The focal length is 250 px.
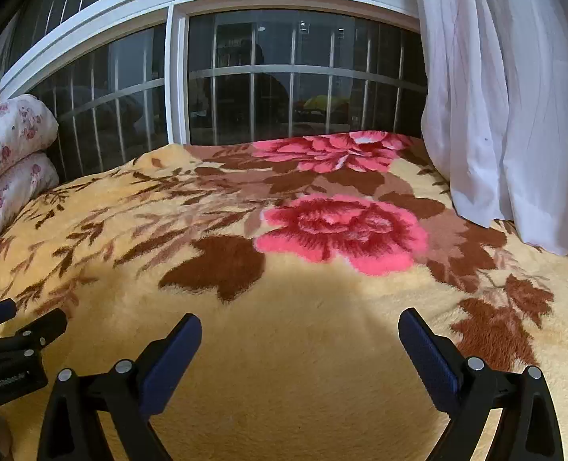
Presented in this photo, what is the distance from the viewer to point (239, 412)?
4.10 inches

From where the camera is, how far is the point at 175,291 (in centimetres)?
20.0

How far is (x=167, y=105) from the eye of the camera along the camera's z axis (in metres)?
0.485

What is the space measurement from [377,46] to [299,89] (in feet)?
0.917

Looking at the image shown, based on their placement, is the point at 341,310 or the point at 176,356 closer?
the point at 176,356

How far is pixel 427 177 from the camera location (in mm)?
428

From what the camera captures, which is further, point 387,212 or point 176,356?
point 387,212

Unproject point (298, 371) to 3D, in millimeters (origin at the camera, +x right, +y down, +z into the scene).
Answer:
(8, 84, 130)

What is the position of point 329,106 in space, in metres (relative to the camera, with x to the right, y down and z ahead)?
(0.125, -0.361, 0.638)

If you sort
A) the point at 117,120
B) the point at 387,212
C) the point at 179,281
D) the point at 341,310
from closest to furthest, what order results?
the point at 341,310 → the point at 179,281 → the point at 387,212 → the point at 117,120

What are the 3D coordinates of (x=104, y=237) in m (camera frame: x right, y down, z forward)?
(-0.238, 0.004, 0.260)

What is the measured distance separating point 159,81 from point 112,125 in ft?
0.711

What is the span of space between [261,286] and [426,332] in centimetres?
14.9

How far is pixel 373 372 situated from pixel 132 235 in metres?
0.292

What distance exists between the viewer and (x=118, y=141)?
0.629m

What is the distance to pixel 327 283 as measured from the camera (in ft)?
0.683

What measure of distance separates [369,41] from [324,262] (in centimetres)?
68.7

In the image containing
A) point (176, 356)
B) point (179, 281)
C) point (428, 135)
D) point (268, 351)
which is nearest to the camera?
point (176, 356)

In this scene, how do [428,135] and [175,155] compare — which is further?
[175,155]

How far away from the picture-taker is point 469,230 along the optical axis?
0.919ft

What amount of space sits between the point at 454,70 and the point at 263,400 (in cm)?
53.2

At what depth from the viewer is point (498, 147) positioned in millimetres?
312

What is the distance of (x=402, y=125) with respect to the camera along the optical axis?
66.5cm
